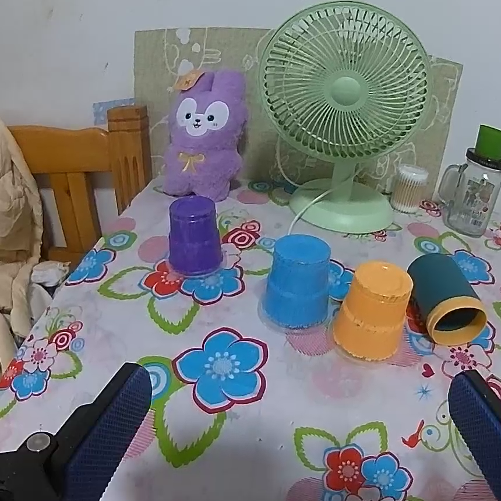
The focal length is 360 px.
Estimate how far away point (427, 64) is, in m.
0.368
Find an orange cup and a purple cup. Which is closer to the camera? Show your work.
Orange cup: at (369, 321), depth ≈ 30.4 cm
Purple cup: at (194, 244), depth ≈ 39.0 cm
Depths: 30.4 < 39.0
Answer: orange cup
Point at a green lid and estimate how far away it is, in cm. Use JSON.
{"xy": [492, 140], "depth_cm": 49.2}
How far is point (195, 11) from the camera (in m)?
0.491
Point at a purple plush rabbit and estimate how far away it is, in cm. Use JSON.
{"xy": [207, 121], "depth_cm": 52.7}
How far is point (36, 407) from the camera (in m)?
0.235
